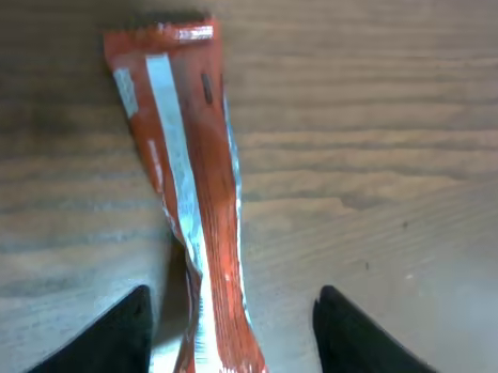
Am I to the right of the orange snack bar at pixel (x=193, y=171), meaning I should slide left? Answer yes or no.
yes
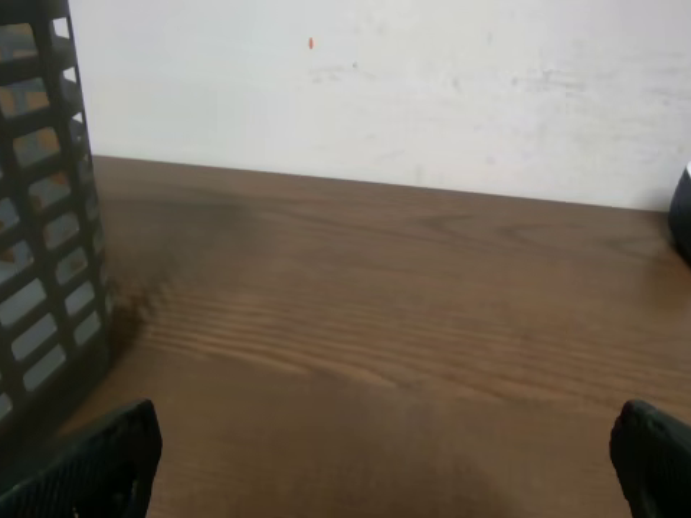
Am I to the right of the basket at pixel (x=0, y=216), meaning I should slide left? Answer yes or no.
yes
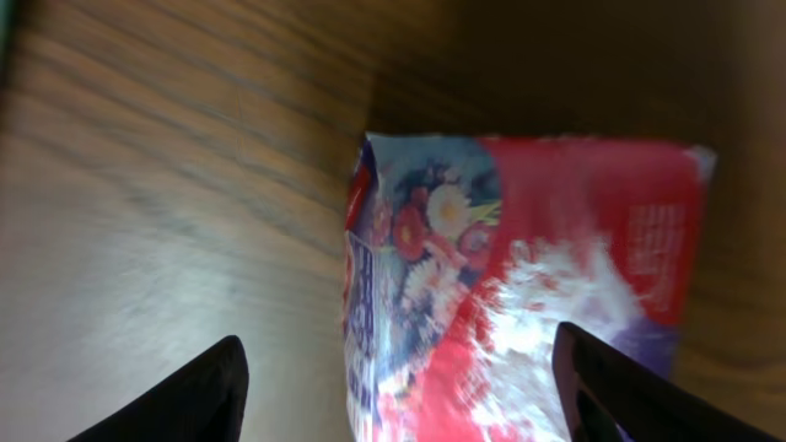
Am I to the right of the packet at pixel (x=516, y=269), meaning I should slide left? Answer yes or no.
no
